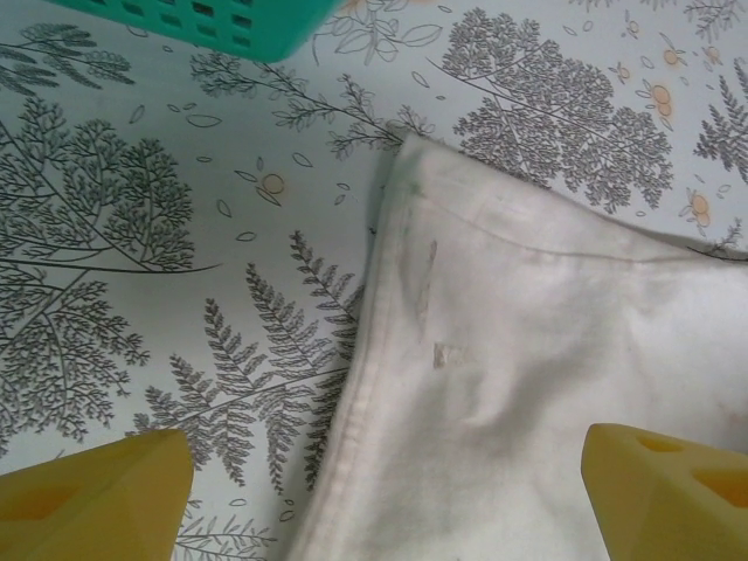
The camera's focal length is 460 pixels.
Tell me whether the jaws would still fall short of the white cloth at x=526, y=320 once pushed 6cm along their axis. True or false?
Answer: True
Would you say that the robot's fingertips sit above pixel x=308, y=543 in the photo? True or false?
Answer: True
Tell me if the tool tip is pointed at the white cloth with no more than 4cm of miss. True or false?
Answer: False
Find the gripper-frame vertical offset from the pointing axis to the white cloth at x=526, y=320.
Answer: Down by 2.6cm
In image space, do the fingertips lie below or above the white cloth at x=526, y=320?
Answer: Below
